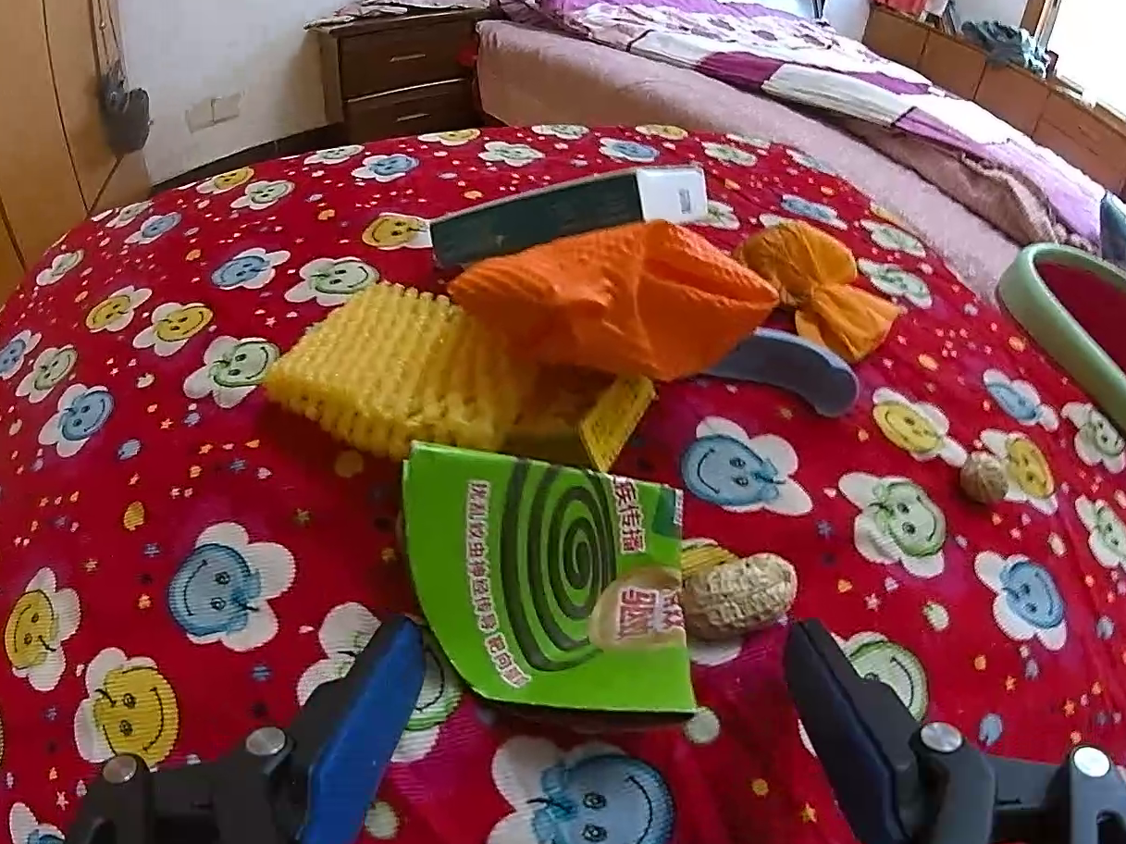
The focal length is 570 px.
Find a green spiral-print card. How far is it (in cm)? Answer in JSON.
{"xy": [551, 576], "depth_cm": 11.4}
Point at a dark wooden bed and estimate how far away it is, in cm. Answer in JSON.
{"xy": [709, 76], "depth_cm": 95.5}
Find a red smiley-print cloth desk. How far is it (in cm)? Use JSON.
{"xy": [154, 437], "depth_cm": 14.0}
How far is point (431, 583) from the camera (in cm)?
10.7
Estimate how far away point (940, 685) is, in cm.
12.2
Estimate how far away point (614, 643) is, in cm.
11.2
